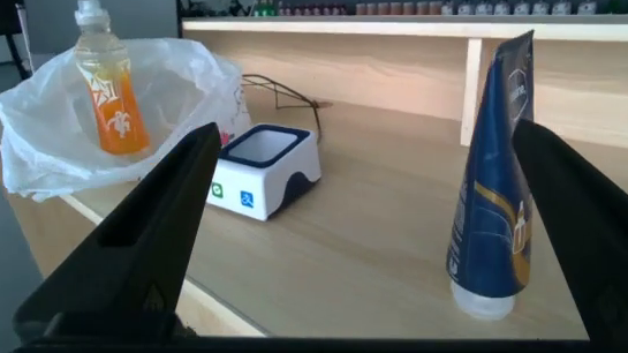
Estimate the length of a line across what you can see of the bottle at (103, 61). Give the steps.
Physical size ≈ 21.8 cm
Endpoints: (85, 0), (130, 154)
Size in the image = √((130 − 85)² + (154 − 0)²) = 160 px
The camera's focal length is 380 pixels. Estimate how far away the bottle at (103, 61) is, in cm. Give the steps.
Distance from the camera = focal length × physical size ÷ size in the image = 380 × 21.8 ÷ 160 = 51.8 cm
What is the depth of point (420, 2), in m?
1.978
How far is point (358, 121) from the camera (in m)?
0.698
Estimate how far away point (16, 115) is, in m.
0.441
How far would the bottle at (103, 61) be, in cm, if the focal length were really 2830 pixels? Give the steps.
Distance from the camera = focal length × physical size ÷ size in the image = 2830 × 21.8 ÷ 160 = 385.6 cm
